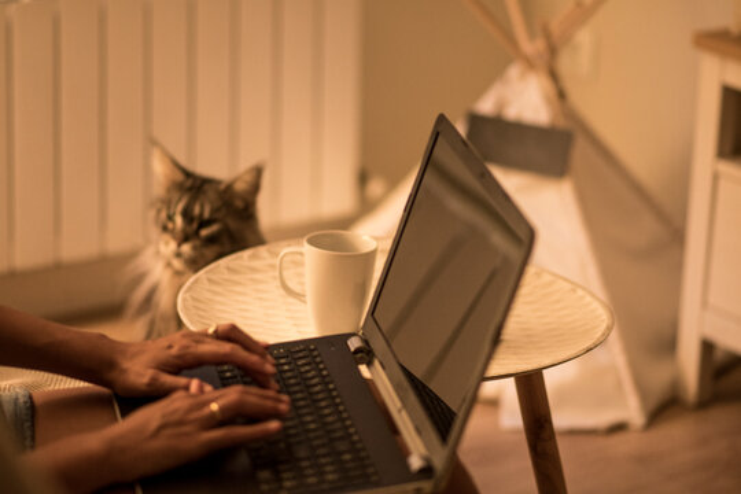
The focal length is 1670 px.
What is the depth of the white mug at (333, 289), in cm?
181.3
